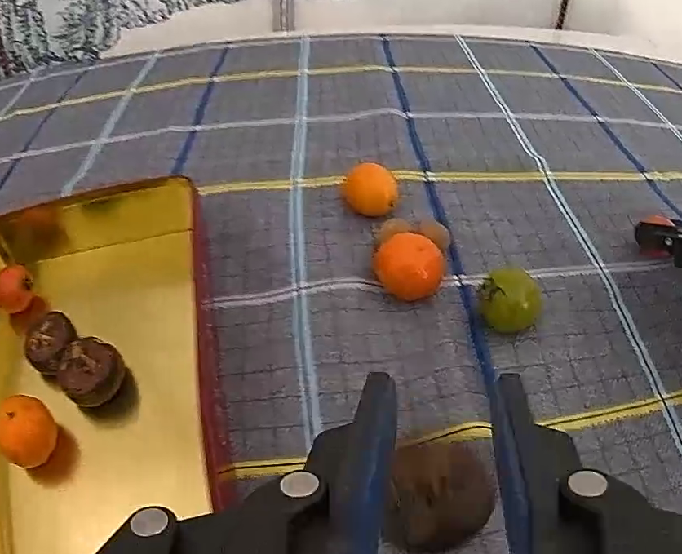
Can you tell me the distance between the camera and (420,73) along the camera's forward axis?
53.1 centimetres

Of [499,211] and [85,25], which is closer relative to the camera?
[499,211]

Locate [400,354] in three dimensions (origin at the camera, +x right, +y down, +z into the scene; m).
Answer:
(0.033, 0.043, 0.276)

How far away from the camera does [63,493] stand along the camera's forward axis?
0.222m

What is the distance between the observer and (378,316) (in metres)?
0.295

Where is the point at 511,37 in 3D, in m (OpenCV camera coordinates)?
(0.235, -0.348, 0.637)

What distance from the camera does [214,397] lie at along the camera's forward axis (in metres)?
0.234

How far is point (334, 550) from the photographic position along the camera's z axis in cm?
6.8

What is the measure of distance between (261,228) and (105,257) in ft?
0.389

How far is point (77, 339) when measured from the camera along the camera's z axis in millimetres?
279

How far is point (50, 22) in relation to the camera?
639 mm

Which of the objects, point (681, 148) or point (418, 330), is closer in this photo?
point (418, 330)

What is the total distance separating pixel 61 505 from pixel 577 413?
0.285m

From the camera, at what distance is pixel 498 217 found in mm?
355

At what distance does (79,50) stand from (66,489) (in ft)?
2.380

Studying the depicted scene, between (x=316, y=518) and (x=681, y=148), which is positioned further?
(x=681, y=148)

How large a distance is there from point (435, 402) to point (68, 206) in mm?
273

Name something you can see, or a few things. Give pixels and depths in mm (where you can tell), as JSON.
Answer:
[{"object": "small red fruit", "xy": [14, 288], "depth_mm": 288}, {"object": "dark brown fruit", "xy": [440, 494]}, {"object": "green fruit", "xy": [509, 299], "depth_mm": 263}, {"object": "gold tin", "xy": [201, 319], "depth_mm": 250}, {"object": "orange", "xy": [25, 427]}]
